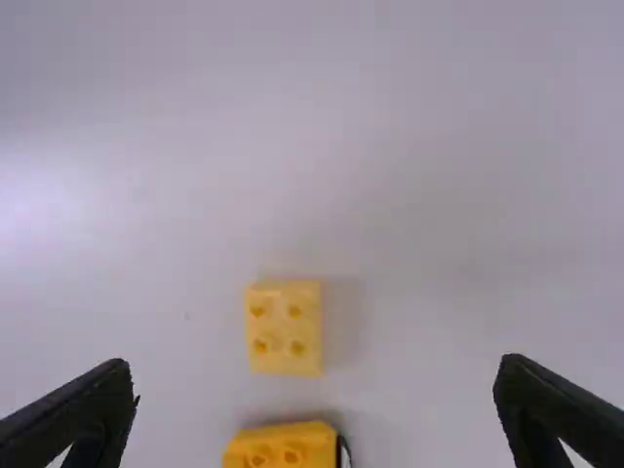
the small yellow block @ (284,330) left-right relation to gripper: left
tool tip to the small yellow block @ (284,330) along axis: 2.5 inches
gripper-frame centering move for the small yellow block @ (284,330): left by 0.5 inches, down by 1.5 inches
